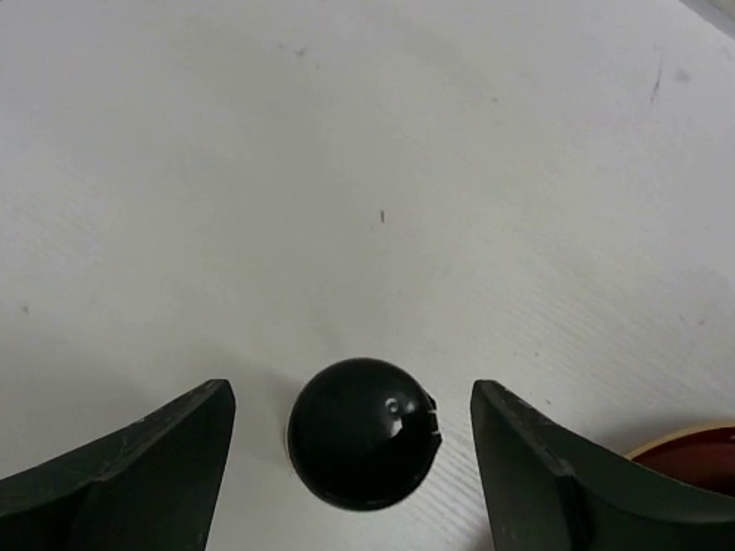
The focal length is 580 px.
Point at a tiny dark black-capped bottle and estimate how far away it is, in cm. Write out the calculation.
Location: (365, 440)
Endpoints: (309, 488), (416, 381)
Size in the image = sqrt((416 - 309)^2 + (488 - 381)^2) = 151 px
Actual size ≈ 4.1 cm
Depth = focal length * actual size / size in the image = 580 * 4.1 / 151 = 15.7 cm
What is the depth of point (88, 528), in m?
0.075
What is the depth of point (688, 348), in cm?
29.4
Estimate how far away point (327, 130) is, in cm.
28.1
